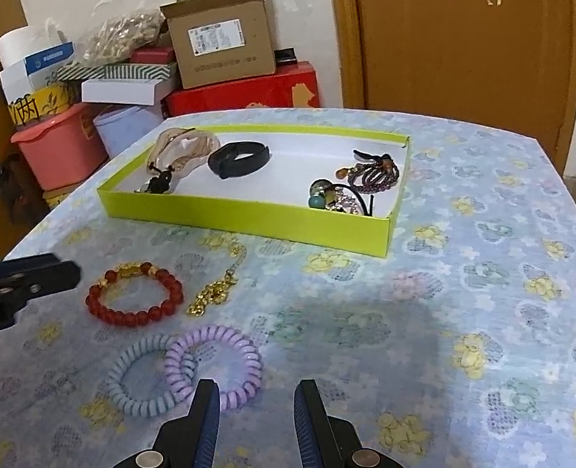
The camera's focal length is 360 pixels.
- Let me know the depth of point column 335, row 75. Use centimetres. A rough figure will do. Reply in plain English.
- From where the picture was taken, point column 335, row 75 is about 101 centimetres away.
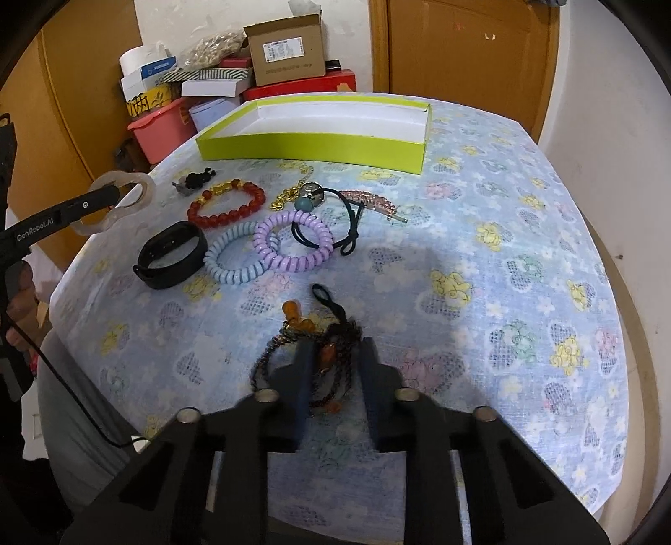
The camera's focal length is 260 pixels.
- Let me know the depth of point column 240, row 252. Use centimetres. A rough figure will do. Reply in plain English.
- From where the picture was taken, point column 240, row 252 is about 18 centimetres away.
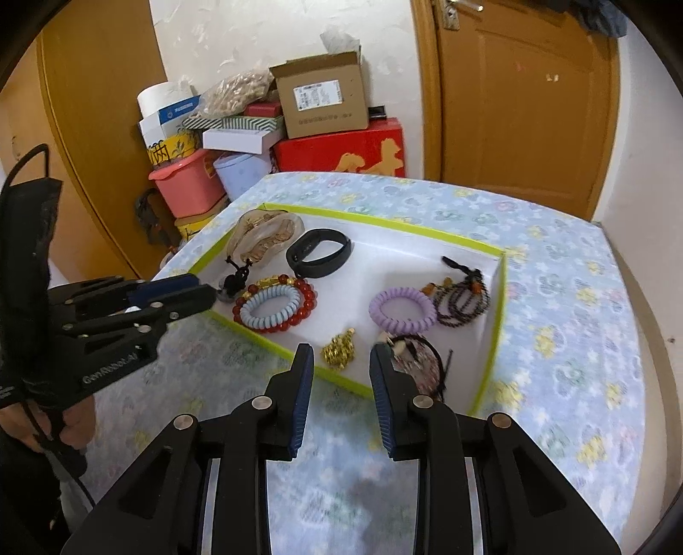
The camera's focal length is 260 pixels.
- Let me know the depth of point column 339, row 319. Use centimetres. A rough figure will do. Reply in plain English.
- From where the picture was taken, point column 339, row 319 is about 21 centimetres away.
